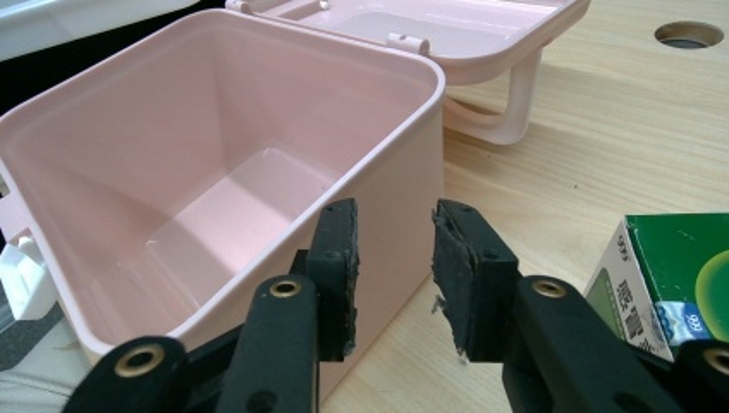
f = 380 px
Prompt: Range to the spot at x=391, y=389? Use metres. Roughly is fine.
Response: ~0.20m.

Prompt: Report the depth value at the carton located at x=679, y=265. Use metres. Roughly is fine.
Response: ~0.13m.

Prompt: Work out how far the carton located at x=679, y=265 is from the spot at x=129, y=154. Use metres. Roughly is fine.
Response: ~0.32m.

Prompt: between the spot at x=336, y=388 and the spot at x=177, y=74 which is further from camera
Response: The spot at x=177, y=74.

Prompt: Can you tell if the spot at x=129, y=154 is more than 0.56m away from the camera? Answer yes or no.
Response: No.

